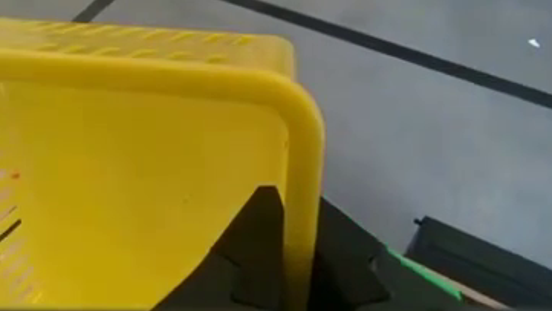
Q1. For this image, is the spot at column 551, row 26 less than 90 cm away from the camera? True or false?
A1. False.

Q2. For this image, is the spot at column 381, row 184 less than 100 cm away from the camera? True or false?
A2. False.

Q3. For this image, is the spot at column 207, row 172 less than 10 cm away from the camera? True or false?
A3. False.

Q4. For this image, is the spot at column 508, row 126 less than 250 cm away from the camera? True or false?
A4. True.

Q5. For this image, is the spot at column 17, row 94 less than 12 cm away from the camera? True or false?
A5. False.

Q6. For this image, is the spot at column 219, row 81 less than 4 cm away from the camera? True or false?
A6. False.

